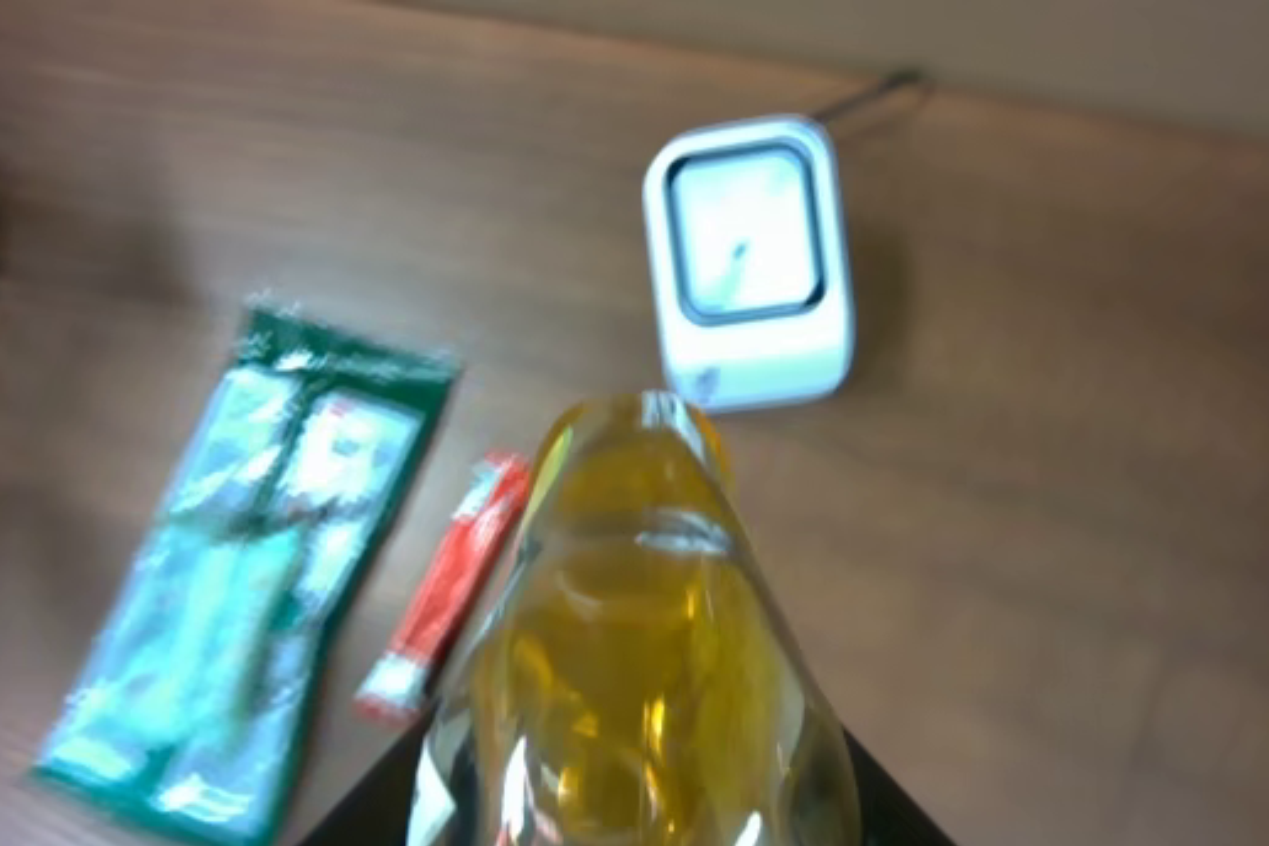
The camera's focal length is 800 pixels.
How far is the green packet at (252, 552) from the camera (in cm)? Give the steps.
Physical size ~ 28.9 cm
Edge pixels: (145, 825), (339, 333)
Apparent size = sqrt((339 - 145)**2 + (825 - 333)**2) = 529 px
Distance from the camera = focal length * physical size / apparent size = 800 * 28.9 / 529 = 43.7 cm
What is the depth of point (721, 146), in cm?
38.5
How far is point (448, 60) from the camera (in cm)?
53.3
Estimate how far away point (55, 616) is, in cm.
47.1
